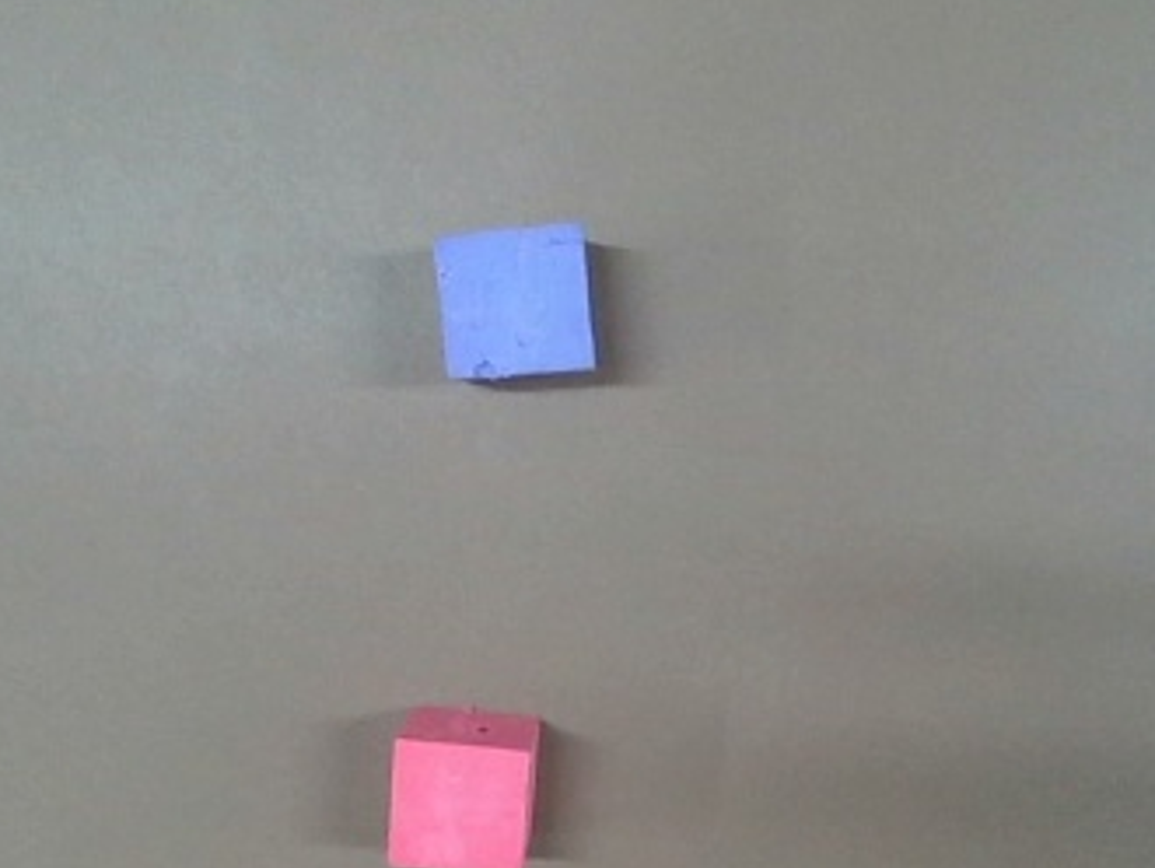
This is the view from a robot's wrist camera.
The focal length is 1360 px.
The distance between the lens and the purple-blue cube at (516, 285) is 55.4 centimeters.
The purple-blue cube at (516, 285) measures 6.0 centimeters across.
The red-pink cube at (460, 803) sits 59.4 centimeters from the camera.
